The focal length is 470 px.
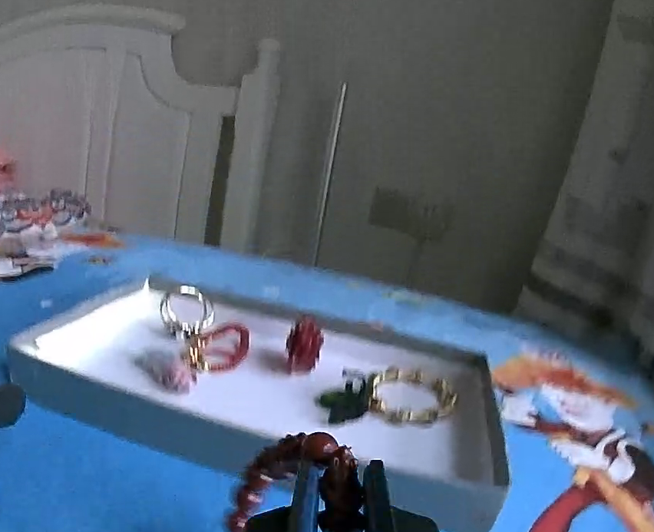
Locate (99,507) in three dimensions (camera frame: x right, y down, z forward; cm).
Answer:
(-10.5, 10.4, 17.6)

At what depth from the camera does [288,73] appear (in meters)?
1.05

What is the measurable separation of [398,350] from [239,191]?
2.673 ft

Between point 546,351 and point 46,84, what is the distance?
1.44 meters

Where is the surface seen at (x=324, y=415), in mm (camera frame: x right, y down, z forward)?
(-2, 92, 283)

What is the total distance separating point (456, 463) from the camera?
0.828 feet

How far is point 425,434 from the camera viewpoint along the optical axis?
27.8cm

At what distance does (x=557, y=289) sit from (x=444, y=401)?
501 millimetres

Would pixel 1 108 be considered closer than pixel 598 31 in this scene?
No

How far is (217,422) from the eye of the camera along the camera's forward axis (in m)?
0.21

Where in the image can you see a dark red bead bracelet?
(331, 526)

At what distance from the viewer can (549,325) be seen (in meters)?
0.71

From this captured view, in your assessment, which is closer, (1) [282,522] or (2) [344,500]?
(1) [282,522]

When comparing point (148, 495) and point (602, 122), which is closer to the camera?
point (148, 495)

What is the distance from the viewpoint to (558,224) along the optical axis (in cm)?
76.1

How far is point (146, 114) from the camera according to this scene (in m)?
1.13

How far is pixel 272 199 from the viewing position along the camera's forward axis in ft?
3.64

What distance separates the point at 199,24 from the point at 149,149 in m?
0.35

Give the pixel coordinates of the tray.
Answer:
(250, 423)
